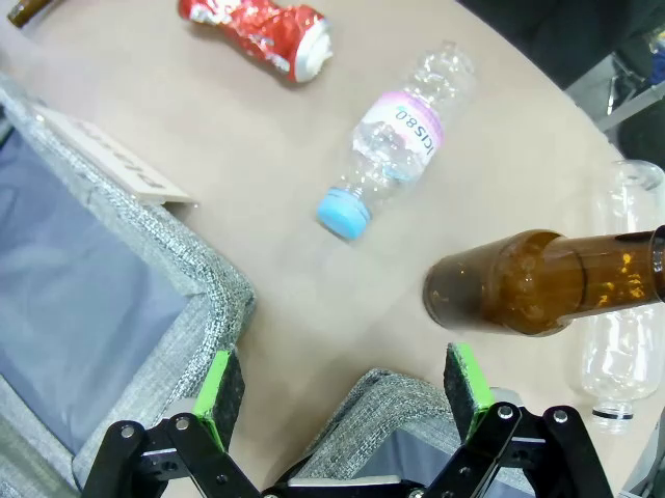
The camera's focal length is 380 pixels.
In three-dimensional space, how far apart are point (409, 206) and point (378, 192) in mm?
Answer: 45 millimetres
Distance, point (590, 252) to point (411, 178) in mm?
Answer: 131 millimetres
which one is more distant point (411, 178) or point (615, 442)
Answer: point (615, 442)
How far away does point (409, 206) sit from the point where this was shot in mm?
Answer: 274 millimetres
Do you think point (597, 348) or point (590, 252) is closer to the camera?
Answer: point (590, 252)
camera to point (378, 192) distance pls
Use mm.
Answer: 238 millimetres
